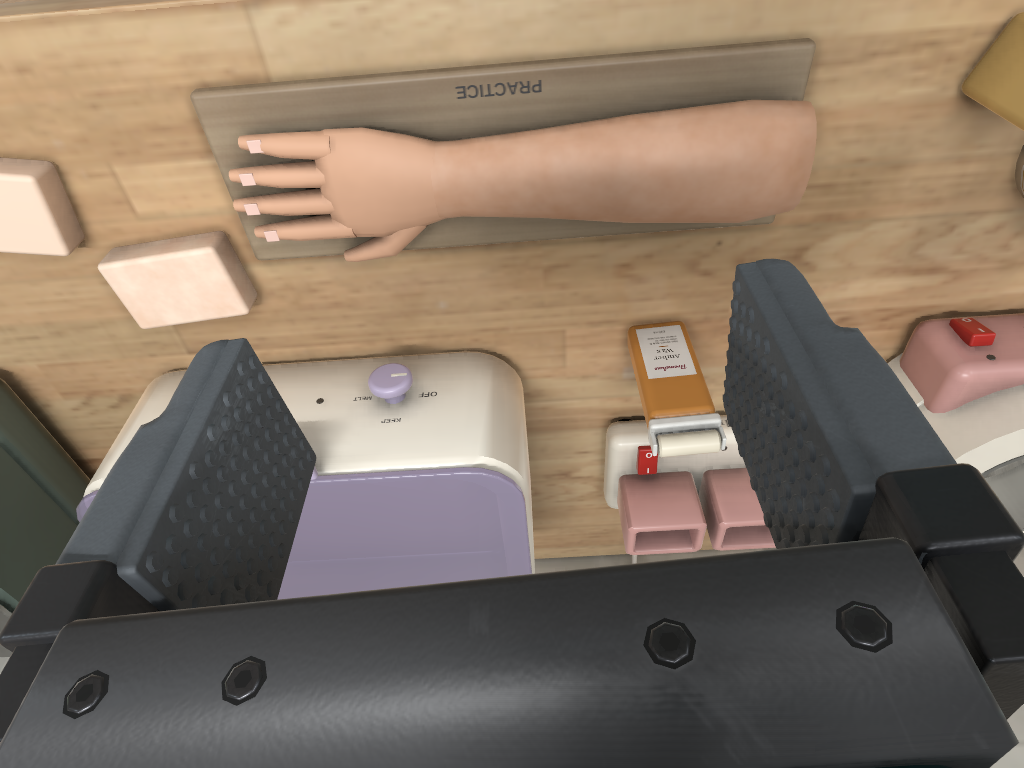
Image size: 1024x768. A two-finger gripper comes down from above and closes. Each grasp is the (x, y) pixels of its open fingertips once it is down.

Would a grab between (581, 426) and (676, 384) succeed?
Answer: No

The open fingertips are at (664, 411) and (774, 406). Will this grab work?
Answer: No

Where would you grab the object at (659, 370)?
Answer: [[632, 434], [729, 395]]

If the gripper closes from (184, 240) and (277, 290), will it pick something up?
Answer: No

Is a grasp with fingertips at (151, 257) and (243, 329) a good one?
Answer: No

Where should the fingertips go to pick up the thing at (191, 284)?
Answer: [[204, 225], [257, 303]]

